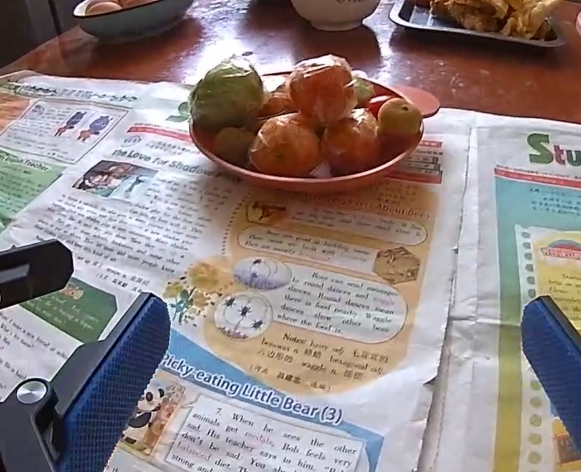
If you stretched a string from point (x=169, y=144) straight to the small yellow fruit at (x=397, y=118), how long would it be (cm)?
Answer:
I'd say 16.8cm.
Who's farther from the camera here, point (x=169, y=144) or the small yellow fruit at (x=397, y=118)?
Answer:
The more distant is point (x=169, y=144).
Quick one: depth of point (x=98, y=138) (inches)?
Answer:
13.1in.
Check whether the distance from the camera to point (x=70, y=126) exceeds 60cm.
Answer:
No
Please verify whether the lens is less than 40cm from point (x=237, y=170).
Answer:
Yes
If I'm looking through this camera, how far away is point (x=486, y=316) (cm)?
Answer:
Roughly 19.0cm.
